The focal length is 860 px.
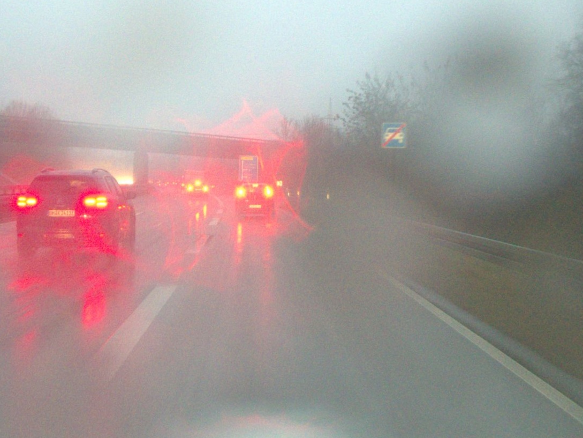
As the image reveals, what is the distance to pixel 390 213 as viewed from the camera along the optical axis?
72.1ft

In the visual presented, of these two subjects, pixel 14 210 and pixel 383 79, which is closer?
pixel 14 210

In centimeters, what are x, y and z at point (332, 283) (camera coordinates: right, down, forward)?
(103, 155, 2203)

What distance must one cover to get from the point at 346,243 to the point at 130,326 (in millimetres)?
13250

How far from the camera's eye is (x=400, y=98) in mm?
21769

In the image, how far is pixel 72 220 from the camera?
14.7 metres

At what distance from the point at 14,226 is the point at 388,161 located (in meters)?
10.3

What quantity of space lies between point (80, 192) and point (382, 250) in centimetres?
935

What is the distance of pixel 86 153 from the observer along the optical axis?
14863 millimetres

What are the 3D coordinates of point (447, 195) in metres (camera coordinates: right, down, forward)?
(3.91, -0.56, 21.78)

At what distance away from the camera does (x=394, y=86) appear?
2180cm

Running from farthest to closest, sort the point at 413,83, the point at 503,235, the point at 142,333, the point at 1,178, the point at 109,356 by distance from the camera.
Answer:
the point at 503,235, the point at 413,83, the point at 1,178, the point at 142,333, the point at 109,356

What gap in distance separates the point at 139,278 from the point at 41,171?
7.94 feet

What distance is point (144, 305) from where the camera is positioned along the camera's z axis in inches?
410

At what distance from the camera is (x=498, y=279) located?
13.0m

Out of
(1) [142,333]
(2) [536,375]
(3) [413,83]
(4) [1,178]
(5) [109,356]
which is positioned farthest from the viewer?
(3) [413,83]

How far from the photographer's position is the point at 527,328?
912 cm

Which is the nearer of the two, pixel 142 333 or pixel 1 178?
pixel 142 333

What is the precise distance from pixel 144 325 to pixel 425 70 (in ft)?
46.7

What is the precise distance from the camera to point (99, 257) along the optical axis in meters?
15.0

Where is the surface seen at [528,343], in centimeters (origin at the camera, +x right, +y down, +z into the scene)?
(231, 116, 851)

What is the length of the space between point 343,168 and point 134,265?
27.3 ft

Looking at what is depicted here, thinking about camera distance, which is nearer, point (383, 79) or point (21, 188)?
point (21, 188)
